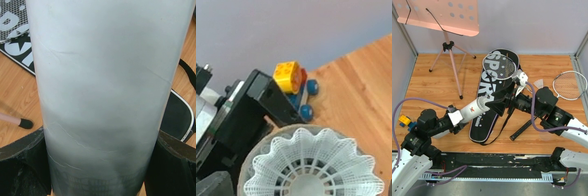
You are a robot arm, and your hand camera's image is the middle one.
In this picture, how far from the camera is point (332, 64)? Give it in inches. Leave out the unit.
30.8

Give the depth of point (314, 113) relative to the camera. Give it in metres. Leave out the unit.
0.702

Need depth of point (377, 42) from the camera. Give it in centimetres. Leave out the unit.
78.7

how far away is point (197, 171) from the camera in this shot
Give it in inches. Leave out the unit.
11.7

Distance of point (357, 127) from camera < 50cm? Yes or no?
No.

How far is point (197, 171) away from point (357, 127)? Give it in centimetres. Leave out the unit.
38.5

